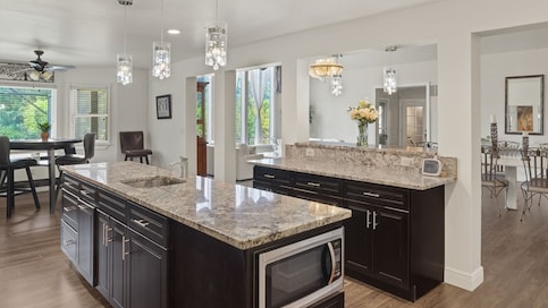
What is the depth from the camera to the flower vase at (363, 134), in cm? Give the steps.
Edges: (362, 123), (362, 146)
Physical size across the line of sight ≈ 25.4 cm
Apparent size = 146 - 123 = 23 px
Focal length ≈ 380 px
Depth = focal length · physical size / apparent size = 380 · 25.4 / 23 = 419.7 cm
